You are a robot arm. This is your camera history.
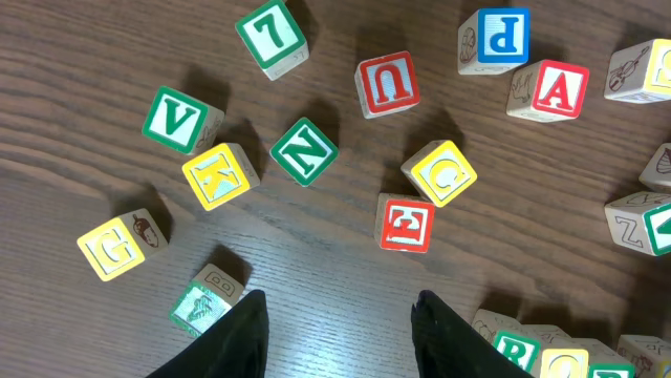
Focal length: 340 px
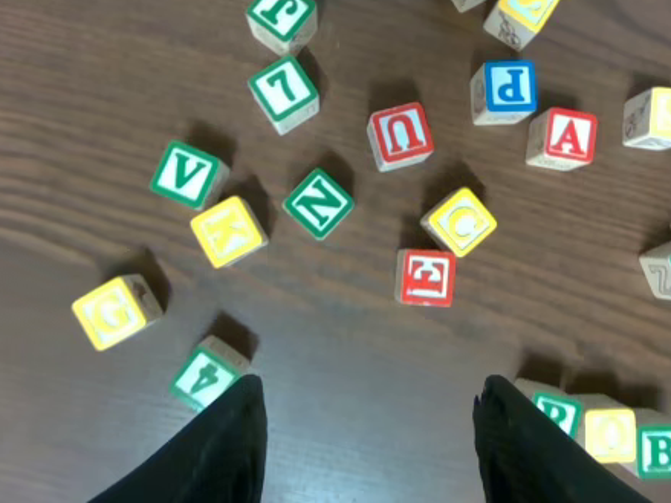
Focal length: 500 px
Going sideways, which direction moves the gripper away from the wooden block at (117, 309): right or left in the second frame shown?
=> right
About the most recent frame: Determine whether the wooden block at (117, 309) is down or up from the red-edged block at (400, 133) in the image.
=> down
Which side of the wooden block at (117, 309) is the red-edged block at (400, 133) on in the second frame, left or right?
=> right
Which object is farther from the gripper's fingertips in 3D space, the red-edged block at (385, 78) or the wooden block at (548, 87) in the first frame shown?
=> wooden block
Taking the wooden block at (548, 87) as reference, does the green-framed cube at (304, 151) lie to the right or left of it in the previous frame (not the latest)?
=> left
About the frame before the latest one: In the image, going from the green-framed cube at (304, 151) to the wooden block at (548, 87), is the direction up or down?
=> up
